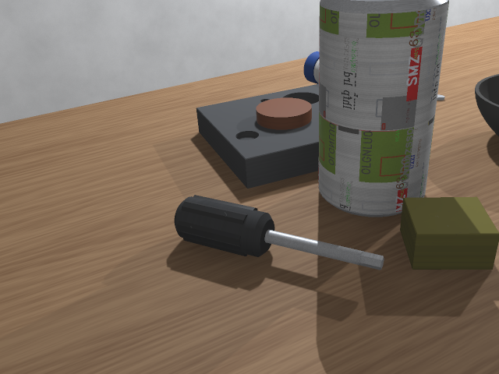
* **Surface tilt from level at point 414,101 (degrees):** 90
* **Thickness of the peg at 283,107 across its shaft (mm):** 42
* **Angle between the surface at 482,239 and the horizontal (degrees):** 90
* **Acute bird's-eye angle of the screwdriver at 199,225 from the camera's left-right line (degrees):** 27
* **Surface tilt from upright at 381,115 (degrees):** 0
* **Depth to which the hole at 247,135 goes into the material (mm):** 4
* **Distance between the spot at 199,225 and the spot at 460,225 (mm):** 133
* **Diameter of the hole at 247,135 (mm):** 17
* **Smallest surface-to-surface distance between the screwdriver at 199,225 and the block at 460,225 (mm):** 18
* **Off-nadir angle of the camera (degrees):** 61
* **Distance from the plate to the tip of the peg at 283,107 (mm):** 10
